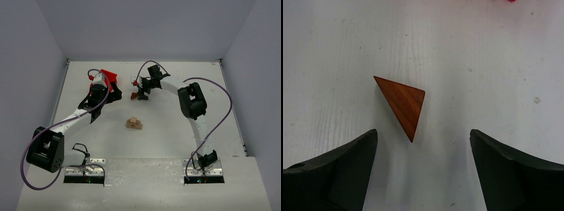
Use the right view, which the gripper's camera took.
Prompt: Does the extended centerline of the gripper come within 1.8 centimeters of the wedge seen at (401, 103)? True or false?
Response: false

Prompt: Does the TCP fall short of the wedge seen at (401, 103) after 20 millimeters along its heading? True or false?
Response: false

